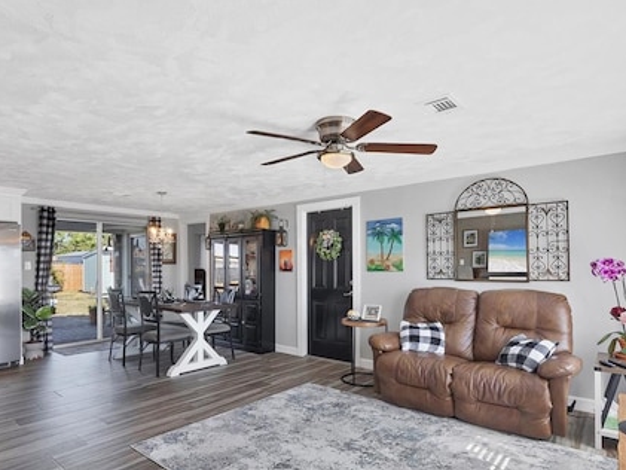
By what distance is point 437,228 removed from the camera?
191 inches

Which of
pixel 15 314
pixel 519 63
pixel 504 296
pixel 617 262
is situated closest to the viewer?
pixel 519 63

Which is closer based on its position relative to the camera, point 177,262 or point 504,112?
point 504,112

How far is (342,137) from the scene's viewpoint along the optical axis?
2881 millimetres

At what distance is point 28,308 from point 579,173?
706cm

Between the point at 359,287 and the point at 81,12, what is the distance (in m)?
4.43

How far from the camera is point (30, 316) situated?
17.9ft

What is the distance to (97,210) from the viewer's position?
6.71 m

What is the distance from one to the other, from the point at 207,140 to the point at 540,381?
333 cm

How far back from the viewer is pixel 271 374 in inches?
195

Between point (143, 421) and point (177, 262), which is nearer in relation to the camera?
point (143, 421)

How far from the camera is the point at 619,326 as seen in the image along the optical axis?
385 cm

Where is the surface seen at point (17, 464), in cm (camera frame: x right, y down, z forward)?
(-205, 159, 248)

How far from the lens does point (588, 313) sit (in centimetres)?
394

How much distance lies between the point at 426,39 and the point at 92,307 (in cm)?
753

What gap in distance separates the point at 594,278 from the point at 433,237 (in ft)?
5.14

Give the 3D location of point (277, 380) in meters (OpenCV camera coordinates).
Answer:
(-0.45, 1.77, 4.70)

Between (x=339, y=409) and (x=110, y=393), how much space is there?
2.44 m

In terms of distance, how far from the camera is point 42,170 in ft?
13.7

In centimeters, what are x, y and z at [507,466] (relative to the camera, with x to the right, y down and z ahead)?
(133, 160, 277)

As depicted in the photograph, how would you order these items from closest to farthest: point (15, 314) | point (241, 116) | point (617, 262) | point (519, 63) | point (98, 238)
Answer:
point (519, 63), point (241, 116), point (617, 262), point (15, 314), point (98, 238)

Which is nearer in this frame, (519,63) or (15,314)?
(519,63)

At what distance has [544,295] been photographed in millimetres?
3934
